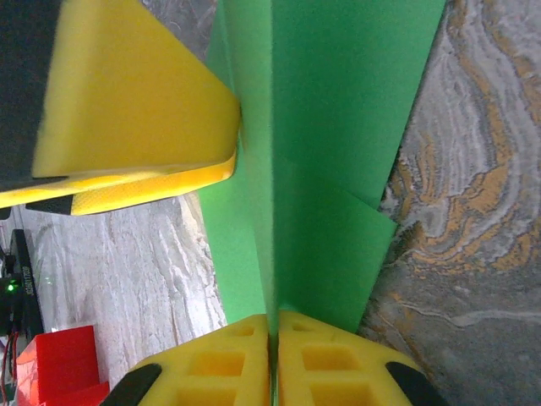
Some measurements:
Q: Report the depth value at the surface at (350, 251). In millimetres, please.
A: About 83 millimetres.
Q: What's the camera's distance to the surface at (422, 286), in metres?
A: About 0.07 metres.
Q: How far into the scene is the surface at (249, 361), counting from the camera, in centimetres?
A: About 6 centimetres.
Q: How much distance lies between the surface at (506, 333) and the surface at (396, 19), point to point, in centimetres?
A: About 7 centimetres.
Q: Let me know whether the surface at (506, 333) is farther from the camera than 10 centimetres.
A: No.
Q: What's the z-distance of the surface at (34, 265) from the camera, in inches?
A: About 14 inches.
